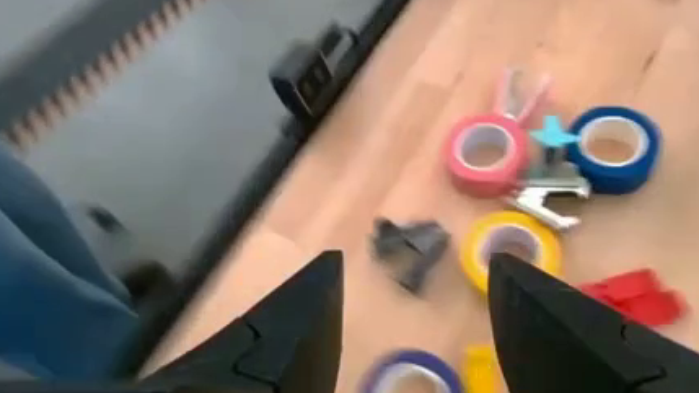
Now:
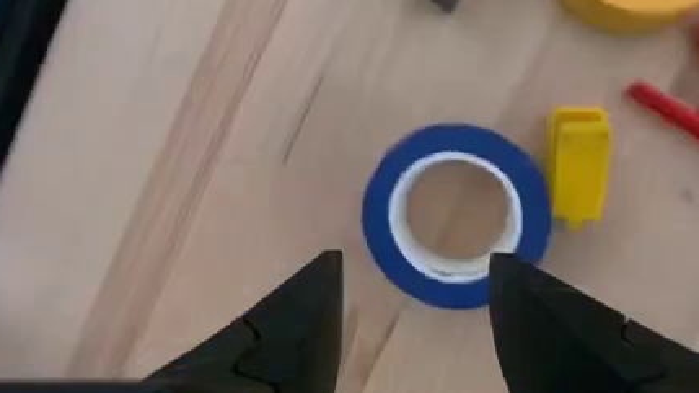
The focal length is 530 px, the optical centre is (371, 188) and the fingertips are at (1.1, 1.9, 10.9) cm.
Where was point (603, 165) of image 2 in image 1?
[491, 377]
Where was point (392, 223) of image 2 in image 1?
out of view
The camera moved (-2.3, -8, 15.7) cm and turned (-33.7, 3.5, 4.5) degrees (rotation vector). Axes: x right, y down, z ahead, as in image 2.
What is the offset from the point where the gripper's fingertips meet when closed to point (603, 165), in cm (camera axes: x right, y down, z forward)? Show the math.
Same point in image 1: (491, 377)
Lens distortion: small
Corrected for the turn = (491, 377) rotated by (33.7, -3.5, -4.5) degrees = (456, 47)
Parallax in x = 456 − 603 = -147 px
Pixels from centre = 456 − 371 = 85 px
Depth = (focal length × move right − pixels from centre × move ahead) / parallax = (530 × (-2.3) − 85 × 15.7) / (-147) = (-1219 − 1334.5) / (-147) = -2553.5 / (-147) = 17.4 cm
Right of the camera = (x − centre x) × depth / focal length = (603 − 371) × 17.4 / 530 = 7.6 cm
Down from the camera = (y − centre y) × depth / focal length = (165 − 188) × 17.4 / 530 = -0.8 cm
From the fingertips = (right, down, depth) − fingertips = (7.6, -0.8, 17.4) − (1.1, 1.9, 10.9) = (6.5, -2.7, 6.5) cm
Would closing now pinch that exact spot? no
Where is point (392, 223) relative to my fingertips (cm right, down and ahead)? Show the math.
Same point in image 1: out of view, so can't triangulate
Depth by eye ≈ 17.6 cm
Right of the camera = (x − centre x) × depth / focal length = (392 − 371) × 17.6 / 530 = 0.7 cm
Down from the camera = (y − centre y) × depth / focal length = (223 − 188) × 17.6 / 530 = 1.2 cm
From the fingertips = (right, down, depth) − fingertips = (0.7, 1.2, 17.6) − (1.1, 1.9, 10.9) = (-0.4, -0.7, 6.7) cm
Would closing now pinch that exact spot? no
